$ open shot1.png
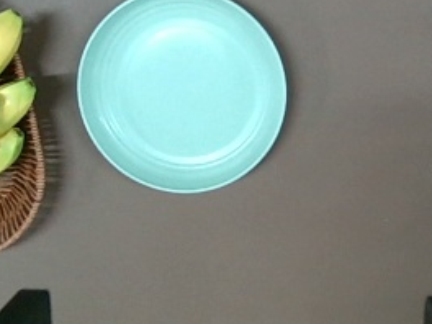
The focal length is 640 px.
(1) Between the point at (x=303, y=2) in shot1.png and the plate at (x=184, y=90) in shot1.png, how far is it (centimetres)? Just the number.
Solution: 14.4
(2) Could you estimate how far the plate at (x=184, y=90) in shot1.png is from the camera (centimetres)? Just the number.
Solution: 62.2
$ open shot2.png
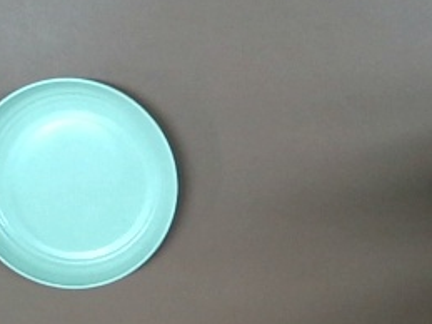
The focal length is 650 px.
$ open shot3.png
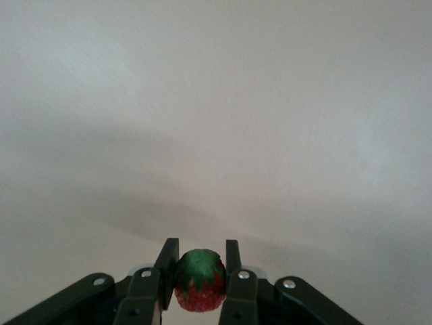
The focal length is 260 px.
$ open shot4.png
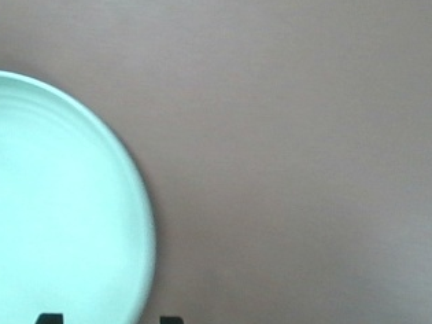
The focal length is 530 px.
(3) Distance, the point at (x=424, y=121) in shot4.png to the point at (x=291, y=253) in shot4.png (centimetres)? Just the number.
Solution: 10.7
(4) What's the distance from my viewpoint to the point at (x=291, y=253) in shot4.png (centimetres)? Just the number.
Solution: 32.6
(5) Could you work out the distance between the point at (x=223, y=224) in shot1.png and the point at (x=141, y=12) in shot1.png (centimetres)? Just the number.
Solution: 23.0
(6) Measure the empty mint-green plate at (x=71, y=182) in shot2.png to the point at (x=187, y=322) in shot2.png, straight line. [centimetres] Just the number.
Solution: 18.2
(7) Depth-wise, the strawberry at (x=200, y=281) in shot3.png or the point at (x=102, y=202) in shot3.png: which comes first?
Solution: strawberry at (x=200, y=281) in shot3.png
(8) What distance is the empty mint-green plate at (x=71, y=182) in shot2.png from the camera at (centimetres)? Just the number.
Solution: 61.0
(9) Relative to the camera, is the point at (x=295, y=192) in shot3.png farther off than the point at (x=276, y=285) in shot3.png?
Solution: yep
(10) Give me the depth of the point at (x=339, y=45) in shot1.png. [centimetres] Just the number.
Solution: 59.3
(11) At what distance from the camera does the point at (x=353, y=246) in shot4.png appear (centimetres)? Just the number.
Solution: 32.7
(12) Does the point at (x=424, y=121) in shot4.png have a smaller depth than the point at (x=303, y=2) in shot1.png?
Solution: yep
